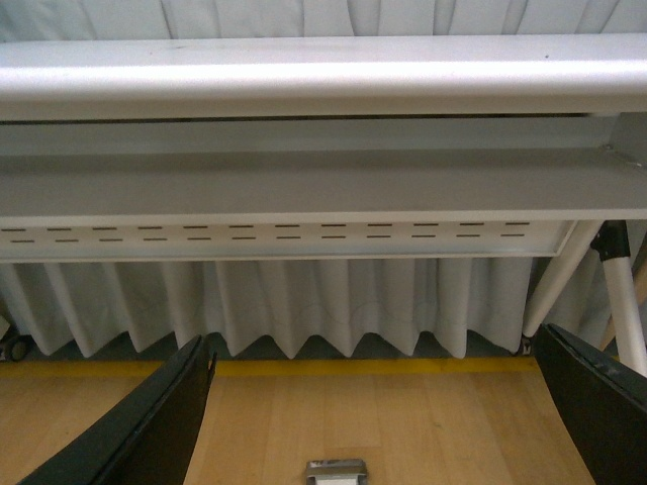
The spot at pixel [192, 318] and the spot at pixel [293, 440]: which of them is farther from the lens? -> the spot at pixel [192, 318]
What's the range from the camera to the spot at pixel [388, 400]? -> around 81.9 centimeters
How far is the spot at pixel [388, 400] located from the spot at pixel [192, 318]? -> around 46.2 centimeters
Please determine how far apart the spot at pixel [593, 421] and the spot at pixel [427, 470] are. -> around 74.6 centimeters
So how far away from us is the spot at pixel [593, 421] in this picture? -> around 8.1 centimeters
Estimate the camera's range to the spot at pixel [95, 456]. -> around 6.2 centimeters
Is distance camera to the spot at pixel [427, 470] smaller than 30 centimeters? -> no
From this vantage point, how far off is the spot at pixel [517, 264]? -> around 82.3 centimeters
